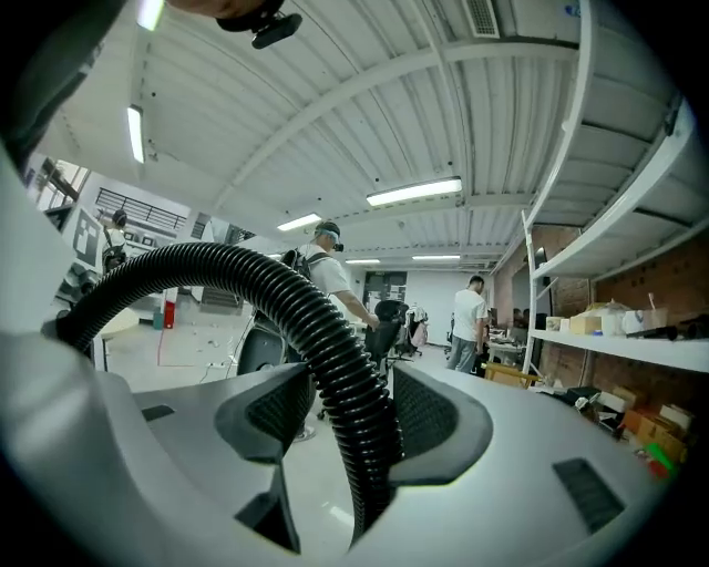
In camera coordinates, the spot at (417, 199) has a depth of 2.6 m.
In camera coordinates, the spot at (348, 208) has a depth of 3.2 m.
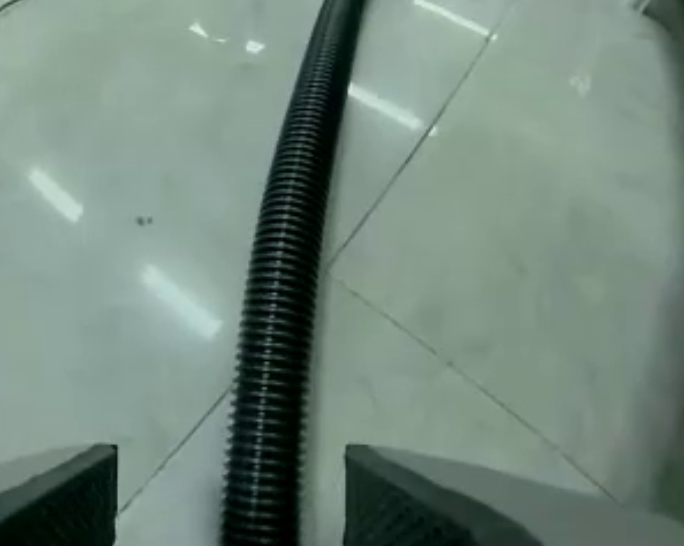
In camera coordinates, the hose at (291, 224) has a depth of 0.2 m.
In camera coordinates, the spot at (325, 249) has a depth of 0.2 m.
